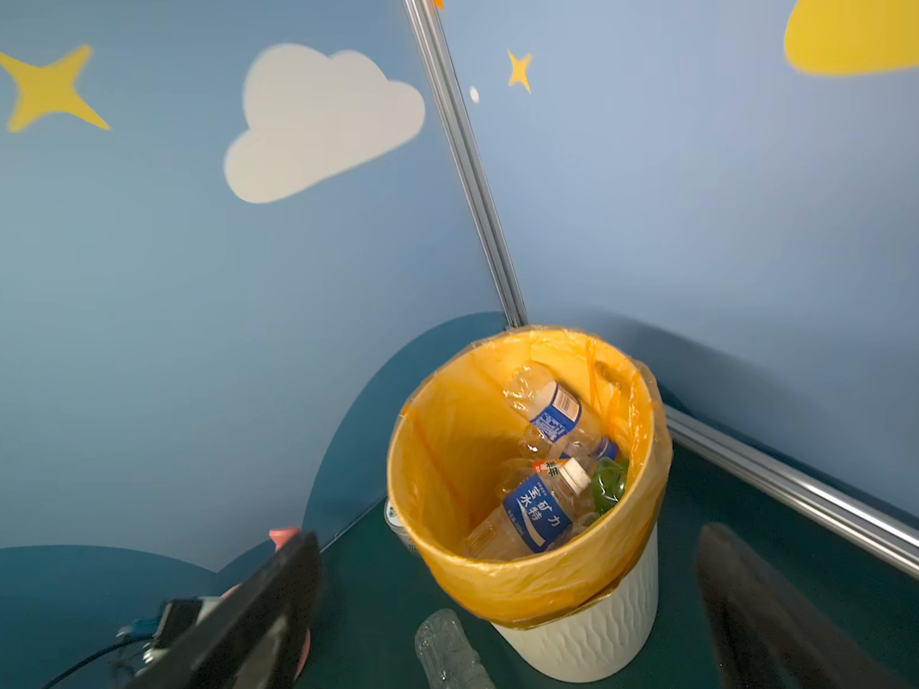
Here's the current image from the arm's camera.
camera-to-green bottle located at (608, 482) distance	376 mm.
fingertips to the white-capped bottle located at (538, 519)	304 mm.
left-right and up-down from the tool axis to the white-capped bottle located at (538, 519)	Right 37 mm, down 225 mm.
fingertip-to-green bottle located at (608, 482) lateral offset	Right 104 mm.
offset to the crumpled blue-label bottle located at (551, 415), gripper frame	Right 60 mm, down 185 mm, forward 297 mm.
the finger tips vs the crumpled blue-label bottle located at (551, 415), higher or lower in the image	Lower.
